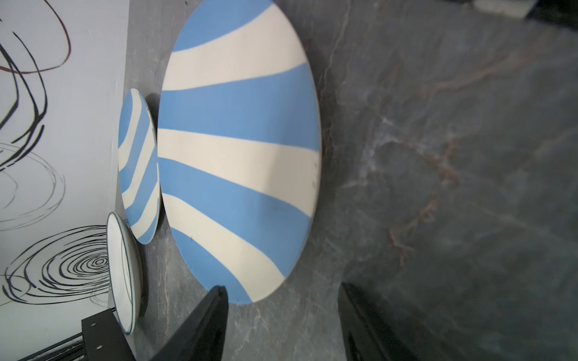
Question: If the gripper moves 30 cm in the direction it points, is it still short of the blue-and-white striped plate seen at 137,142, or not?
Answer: No

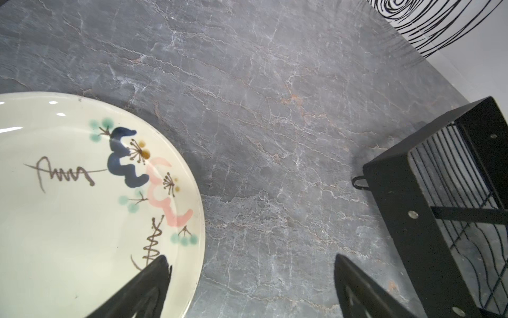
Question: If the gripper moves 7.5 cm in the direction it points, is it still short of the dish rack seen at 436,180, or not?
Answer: Yes

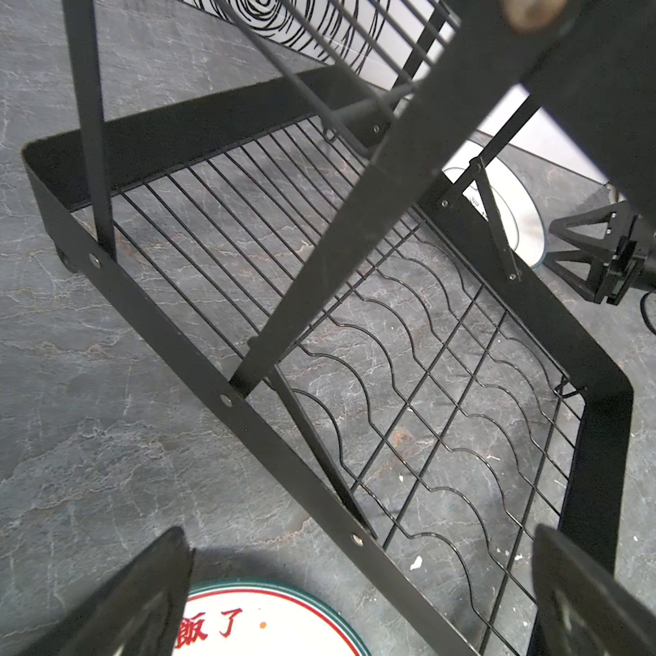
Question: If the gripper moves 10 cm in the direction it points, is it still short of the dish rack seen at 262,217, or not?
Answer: Yes

